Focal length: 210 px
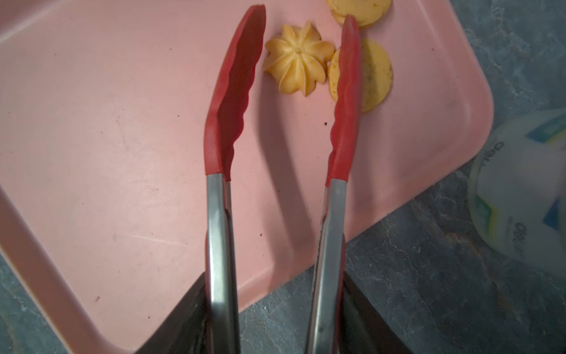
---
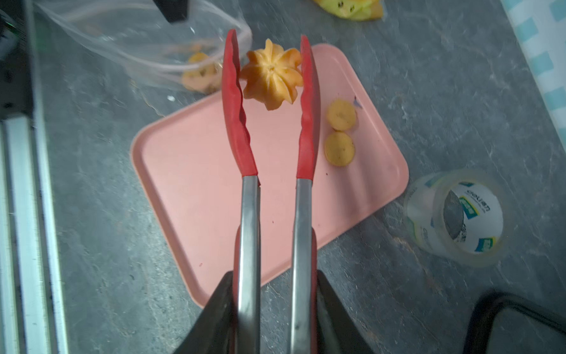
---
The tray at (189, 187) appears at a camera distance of 25.9 cm.
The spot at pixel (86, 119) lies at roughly 25.4 cm from the camera.
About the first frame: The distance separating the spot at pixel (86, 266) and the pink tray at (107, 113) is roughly 9.4 cm.
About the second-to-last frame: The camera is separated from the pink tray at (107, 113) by 12.9 cm.
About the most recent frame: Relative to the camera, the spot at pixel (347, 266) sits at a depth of 27.8 cm.
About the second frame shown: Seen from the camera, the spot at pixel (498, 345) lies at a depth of 29.2 cm.
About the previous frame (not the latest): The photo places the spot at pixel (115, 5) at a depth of 12.3 cm.
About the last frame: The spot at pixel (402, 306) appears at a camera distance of 28.2 cm.
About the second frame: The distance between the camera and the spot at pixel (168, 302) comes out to 24.6 cm.
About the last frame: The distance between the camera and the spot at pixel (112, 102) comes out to 26.0 cm.
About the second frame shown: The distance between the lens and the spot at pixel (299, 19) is 30.8 cm.
